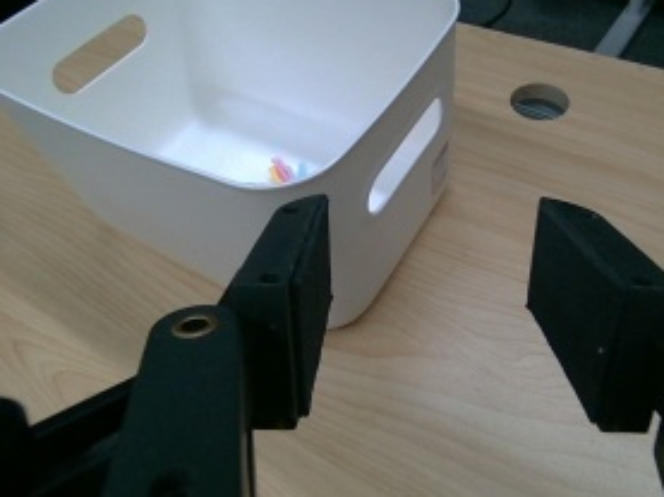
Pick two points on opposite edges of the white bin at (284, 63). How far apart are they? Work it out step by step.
Actual size ≈ 28.7 cm
Opposite edges: (22, 12), (444, 177)
Size in the image = √((444 − 22)² + (177 − 12)²) = 453 px
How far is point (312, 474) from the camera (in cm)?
28.1
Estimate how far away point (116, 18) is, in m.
0.38
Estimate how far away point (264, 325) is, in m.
0.07
